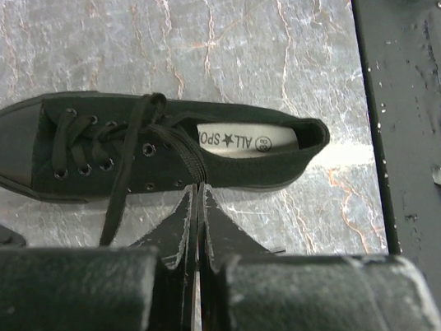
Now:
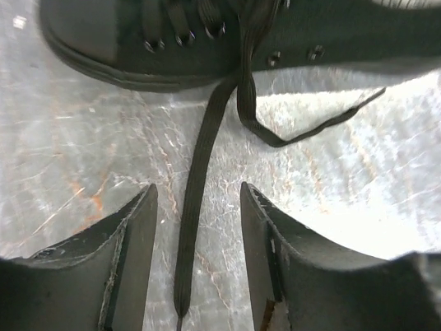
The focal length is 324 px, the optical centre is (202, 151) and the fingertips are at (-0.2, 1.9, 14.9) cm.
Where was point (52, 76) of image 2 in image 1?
out of view
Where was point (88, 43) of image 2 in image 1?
[10, 170]
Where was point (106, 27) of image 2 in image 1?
[25, 159]
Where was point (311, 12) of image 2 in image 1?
[170, 159]
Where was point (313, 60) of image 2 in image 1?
[178, 188]
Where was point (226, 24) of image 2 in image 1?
[114, 161]
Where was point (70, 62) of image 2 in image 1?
out of view
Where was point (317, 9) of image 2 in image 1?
[173, 157]
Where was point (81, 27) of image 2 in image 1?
[6, 159]
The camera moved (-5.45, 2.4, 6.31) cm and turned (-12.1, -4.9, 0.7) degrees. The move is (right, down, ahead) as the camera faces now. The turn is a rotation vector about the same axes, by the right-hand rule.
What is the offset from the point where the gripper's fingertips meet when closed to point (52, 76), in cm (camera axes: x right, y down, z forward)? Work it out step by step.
Match in image 1: out of view, so can't triangulate
Depth by eye ≈ 21.7 cm
Right of the camera ≈ -10.2 cm
Down from the camera ≈ -5.1 cm
Offset = (right, down, depth) − fingertips = (-10.2, -5.1, 21.7) − (-0.2, 1.9, 14.9) = (-10.0, -7.0, 6.8) cm
Would the fingertips close on that exact spot? no
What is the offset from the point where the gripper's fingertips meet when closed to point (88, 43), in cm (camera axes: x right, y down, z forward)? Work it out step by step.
Match in image 1: (10, 170)
Lens distortion: small
Corrected for the turn = (10, 170) rotated by (12.1, 4.9, -0.7) degrees = (44, 104)
Parallax in y = 104 − 43 = 61 px
Pixels from centre = 104 − 151 = -47 px
Depth = (focal length × move down − pixels from centre × move ahead) / parallax = (324 × 2.4 − (-47) × 6.31) / 61 = (777.6 − (-296.57)) / 61 = 1074.17 / 61 = 17.6 cm
Right of the camera = (x − centre x) × depth / focal length = (88 − 202) × 17.6 / 324 = -6.2 cm
Down from the camera = (y − centre y) × depth / focal length = (43 − 151) × 17.6 / 324 = -5.9 cm
Offset = (right, down, depth) − fingertips = (-6.2, -5.9, 17.6) − (-0.2, 1.9, 14.9) = (-6.0, -7.8, 2.7) cm
Would the fingertips close on that exact spot? no
